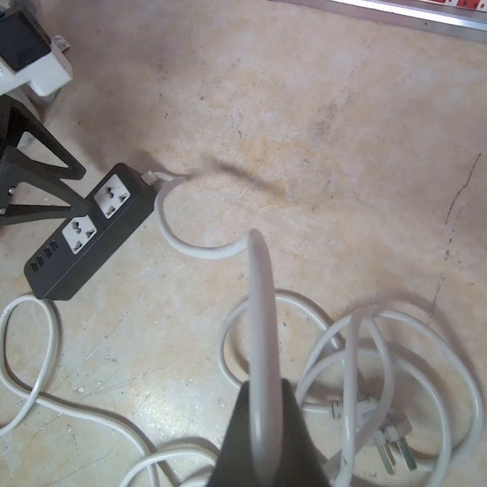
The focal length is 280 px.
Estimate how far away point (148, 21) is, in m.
0.374
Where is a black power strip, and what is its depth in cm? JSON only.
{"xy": [88, 238], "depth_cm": 29.3}
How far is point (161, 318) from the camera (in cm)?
29.1
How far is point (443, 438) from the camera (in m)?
0.209
